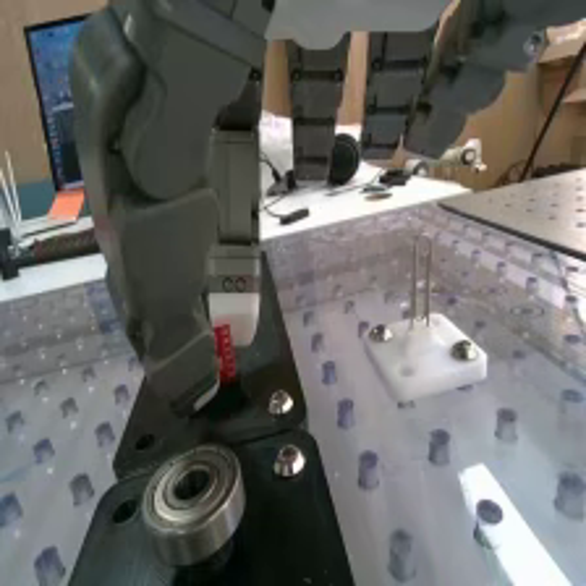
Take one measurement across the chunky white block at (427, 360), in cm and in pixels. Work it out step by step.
True size ≈ 3.1 cm
Edge pixels: (417, 322), (436, 393)
Size in pixels = √((436 - 417)² + (393 - 322)²) = 73 px
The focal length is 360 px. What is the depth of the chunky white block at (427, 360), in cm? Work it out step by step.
Depth = focal length · true size / size in pixels = 360 · 3.1 / 73 = 15.3 cm
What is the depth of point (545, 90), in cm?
274.5
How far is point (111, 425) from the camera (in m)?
0.155
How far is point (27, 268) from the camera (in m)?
0.761
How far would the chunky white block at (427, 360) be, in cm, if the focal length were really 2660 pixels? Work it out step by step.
Depth = focal length · true size / size in pixels = 2660 · 3.1 / 73 = 113.0 cm
